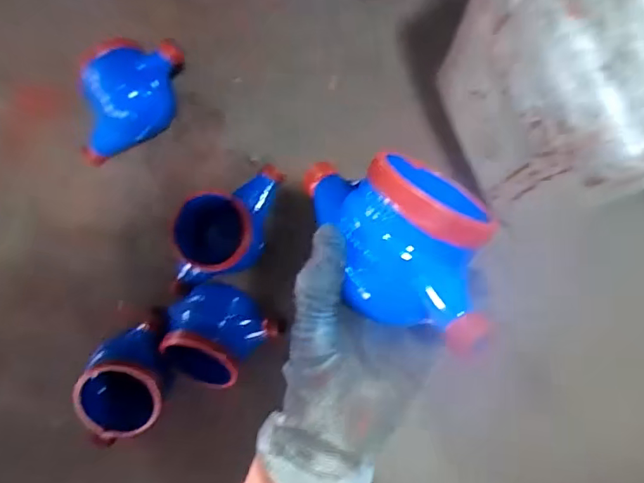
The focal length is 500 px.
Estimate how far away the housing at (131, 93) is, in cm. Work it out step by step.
Opposite edges: (120, 38), (120, 153)
Actual span ≈ 12.2 cm
Span in the image = 153 − 38 = 115 px
Distance from the camera = focal length × actual span / span in the image = 500 × 12.2 / 115 = 53.0 cm
